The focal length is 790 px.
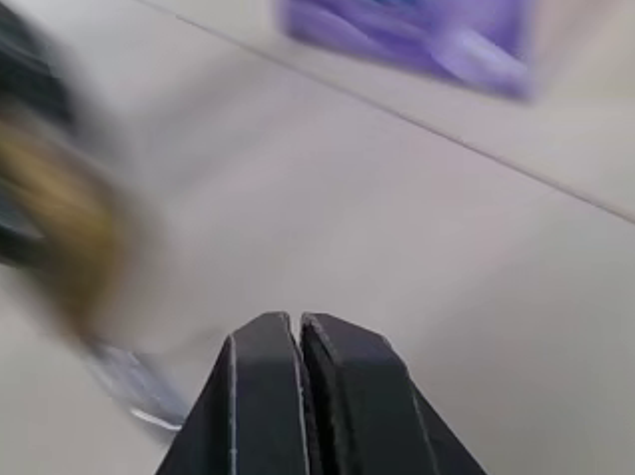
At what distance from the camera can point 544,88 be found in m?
0.30

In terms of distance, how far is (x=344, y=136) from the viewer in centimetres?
29.6

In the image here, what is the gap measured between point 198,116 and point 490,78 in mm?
111

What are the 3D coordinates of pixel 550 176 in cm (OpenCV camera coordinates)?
(7.5, -1.9, 26.7)

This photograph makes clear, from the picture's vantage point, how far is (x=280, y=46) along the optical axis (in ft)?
1.11

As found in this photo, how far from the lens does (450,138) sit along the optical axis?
28.8cm

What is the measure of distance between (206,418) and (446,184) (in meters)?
0.21

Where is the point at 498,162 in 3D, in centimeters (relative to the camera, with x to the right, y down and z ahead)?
(6.0, -2.5, 27.5)

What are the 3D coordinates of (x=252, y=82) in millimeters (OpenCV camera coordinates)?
(-27, -62, 324)

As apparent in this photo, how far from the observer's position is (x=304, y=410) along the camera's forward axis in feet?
0.24

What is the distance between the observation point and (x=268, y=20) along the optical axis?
13.97 inches

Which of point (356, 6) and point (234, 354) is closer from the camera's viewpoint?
point (234, 354)

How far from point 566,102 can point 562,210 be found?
5.3 centimetres

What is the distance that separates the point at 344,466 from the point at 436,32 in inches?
10.49

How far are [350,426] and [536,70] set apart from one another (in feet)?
0.85

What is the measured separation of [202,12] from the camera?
1.192 feet

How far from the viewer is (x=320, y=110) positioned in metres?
0.31

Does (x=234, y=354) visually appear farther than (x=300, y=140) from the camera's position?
No

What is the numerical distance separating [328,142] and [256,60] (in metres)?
0.06

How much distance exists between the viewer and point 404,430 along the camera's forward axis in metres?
0.07
